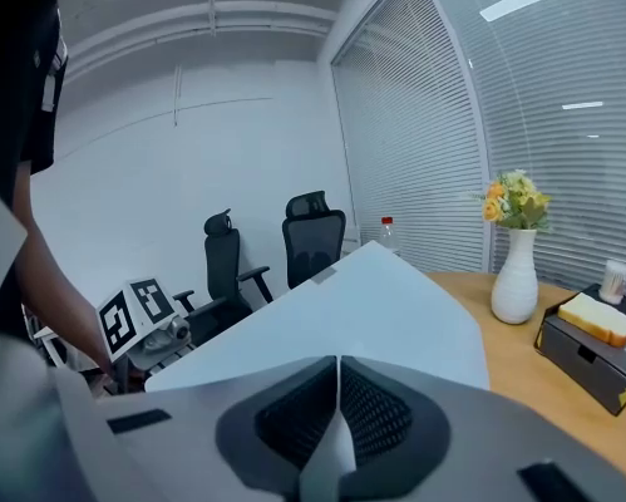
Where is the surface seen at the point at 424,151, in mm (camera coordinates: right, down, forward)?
(531, -507, 777)

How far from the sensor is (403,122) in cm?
84.8

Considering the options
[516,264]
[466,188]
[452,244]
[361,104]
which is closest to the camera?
[516,264]

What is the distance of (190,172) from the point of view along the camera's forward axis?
1422mm

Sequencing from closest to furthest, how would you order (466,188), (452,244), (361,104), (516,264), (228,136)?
1. (516,264)
2. (466,188)
3. (452,244)
4. (361,104)
5. (228,136)

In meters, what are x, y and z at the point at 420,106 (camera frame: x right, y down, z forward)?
(0.496, -0.728, 0.712)

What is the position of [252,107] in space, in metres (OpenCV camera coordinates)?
(-0.567, -1.273, 1.472)

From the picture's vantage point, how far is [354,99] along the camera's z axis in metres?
1.196

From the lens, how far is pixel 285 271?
169.6 centimetres

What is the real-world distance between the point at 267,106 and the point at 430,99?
140.2cm

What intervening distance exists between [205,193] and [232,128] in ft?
1.977

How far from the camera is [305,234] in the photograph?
1.344 metres

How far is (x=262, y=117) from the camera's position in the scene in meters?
1.503

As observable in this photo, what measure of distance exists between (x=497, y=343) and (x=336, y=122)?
70.83 inches

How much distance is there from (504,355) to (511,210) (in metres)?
0.263

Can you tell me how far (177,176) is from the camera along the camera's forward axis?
55.03 inches

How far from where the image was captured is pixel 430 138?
720 mm

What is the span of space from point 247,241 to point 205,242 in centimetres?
35.5

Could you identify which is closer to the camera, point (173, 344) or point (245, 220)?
point (173, 344)

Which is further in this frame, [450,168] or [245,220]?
[245,220]

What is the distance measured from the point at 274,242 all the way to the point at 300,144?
89.9 centimetres

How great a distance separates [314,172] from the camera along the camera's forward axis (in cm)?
164.3

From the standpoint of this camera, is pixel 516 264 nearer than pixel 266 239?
Yes
